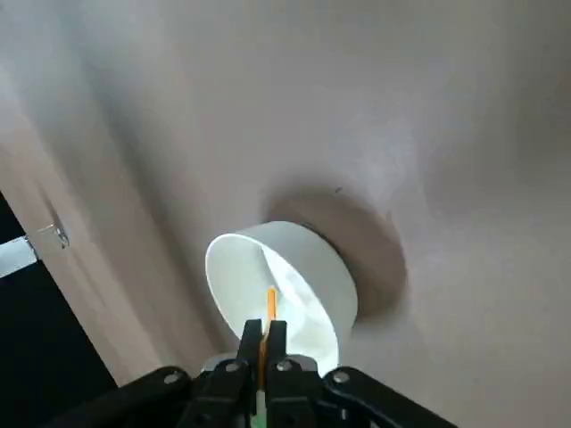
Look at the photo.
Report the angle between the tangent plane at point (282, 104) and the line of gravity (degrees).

90

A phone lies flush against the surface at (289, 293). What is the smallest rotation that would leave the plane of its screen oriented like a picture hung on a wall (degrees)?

77

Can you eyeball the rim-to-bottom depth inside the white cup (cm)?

4.1

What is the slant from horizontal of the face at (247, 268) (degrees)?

59

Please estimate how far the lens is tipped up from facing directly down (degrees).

49

